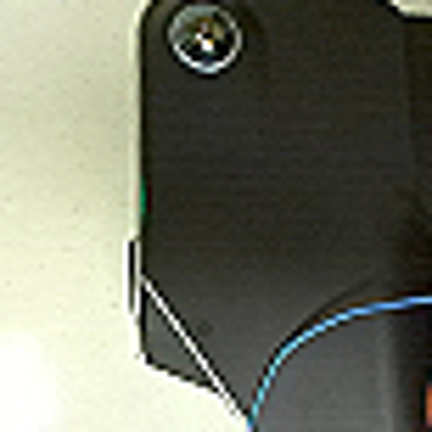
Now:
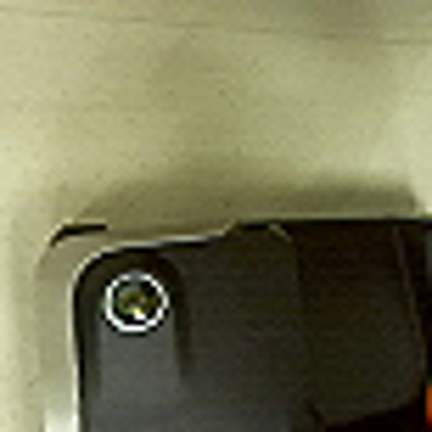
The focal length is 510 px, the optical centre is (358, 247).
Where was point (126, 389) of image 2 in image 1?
[194, 137]
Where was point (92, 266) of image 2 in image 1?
out of view
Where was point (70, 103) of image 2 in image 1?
out of view
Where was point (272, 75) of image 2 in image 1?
out of view
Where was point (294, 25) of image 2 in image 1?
out of view
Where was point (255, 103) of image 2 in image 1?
out of view
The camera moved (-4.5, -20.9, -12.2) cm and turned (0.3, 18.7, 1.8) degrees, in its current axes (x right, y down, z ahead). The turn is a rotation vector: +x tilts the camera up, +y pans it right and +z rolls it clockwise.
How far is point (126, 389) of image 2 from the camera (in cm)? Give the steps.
Match in image 1: (194, 137)
Lens distortion: small
Corrected for the turn = (194, 137) rotated by (-0.3, -18.7, -1.8) degrees = (-24, 129)
Parallax in y = 129 - 389 = -260 px
Pixels from centre = 129 - 247 = -118 px
Depth = (focal length · move down - pixels from centre · move ahead) / parallax = (510 · (-20.9) - (-118) · (-12.2)) / (-260) = (-10659 - 1439.6) / (-260) = -12098.6 / (-260) = 46.5 cm
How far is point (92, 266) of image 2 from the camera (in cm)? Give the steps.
Match in image 1: out of view, so can't triangulate
Depth by eye ≈ 45.7 cm
